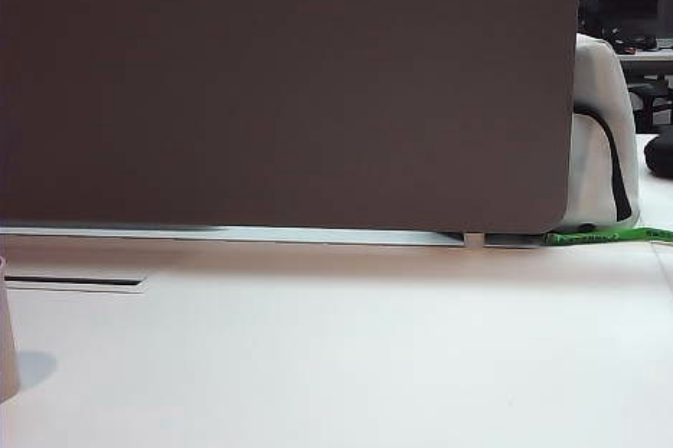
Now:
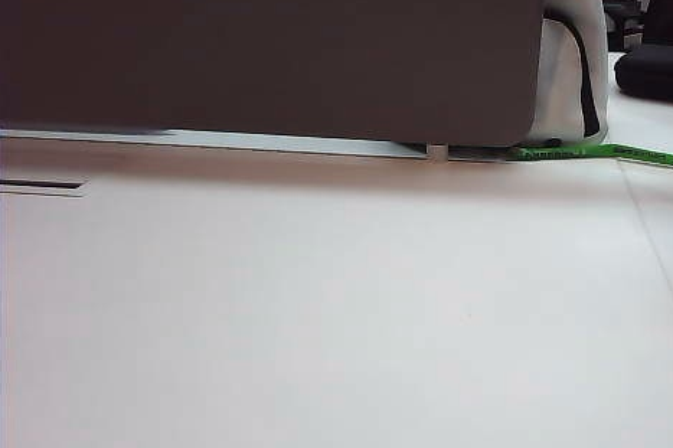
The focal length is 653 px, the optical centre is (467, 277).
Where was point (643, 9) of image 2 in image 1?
[671, 86]
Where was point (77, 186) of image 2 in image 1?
[137, 283]
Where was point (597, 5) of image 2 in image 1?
[623, 97]
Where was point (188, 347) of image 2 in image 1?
[238, 441]
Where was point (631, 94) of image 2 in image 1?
[664, 176]
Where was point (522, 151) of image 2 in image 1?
[556, 237]
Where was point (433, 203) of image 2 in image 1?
[470, 291]
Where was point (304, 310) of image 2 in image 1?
[348, 401]
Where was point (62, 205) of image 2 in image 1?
[121, 301]
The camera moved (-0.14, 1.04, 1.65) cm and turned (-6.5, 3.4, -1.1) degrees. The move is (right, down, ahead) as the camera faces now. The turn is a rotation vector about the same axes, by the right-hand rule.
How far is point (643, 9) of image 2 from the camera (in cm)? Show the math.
In image 1: (671, 86)
Lens distortion: small
Corrected for the turn = (671, 86) rotated by (6.5, -3.4, 1.1) degrees = (641, 10)
Parallax in x = 641 − 643 = -2 px, too small to triangulate
Depth by eye ≈ 344.7 cm
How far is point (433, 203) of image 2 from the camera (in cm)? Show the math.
In image 1: (470, 291)
Lens distortion: small
Corrected for the turn = (470, 291) rotated by (6.5, -3.4, 1.1) degrees = (432, 216)
Parallax in y = 216 − 203 = 13 px
Pixels from centre = 216 − 277 = -61 px
Depth = (focal length × move down − pixels from centre × move ahead) / parallax = (653 × 1.04 − (-61) × 1.65) / 13 = (679.12 − (-100.65)) / 13 = 779.77 / 13 = 60.0 cm
